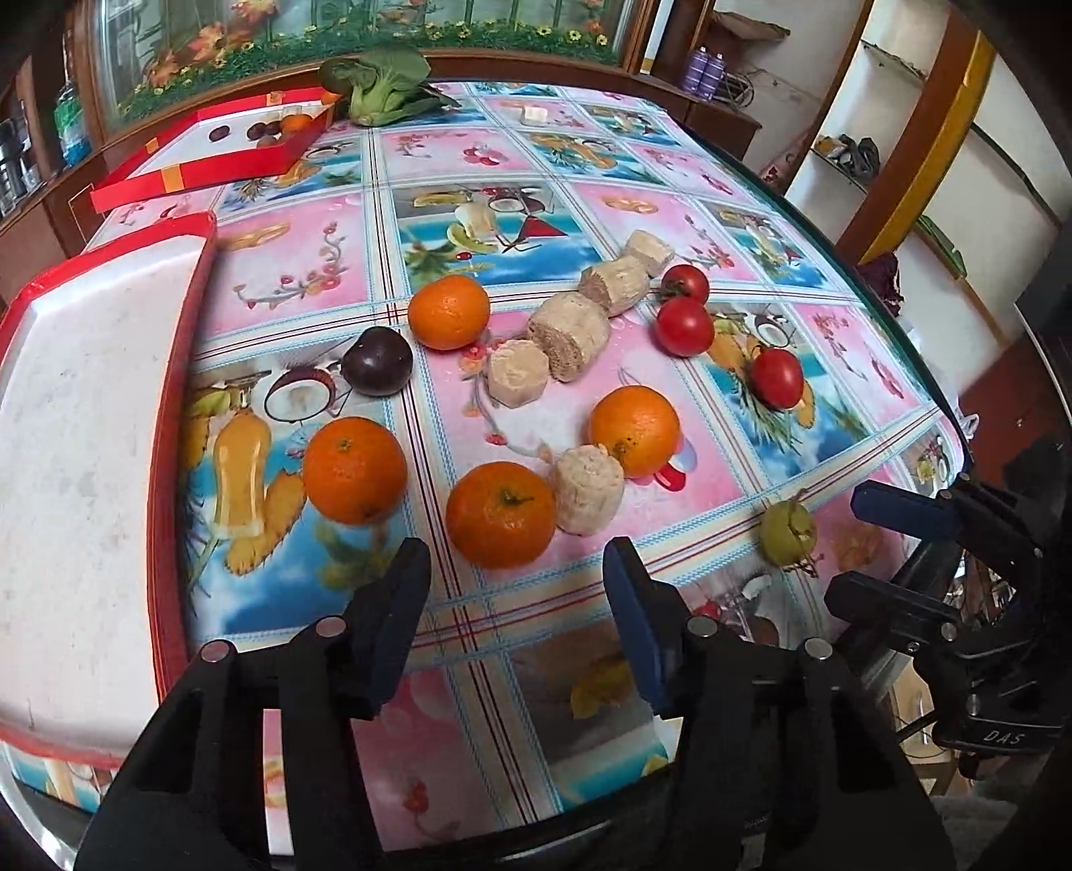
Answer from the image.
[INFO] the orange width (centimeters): 3.3
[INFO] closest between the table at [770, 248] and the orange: orange
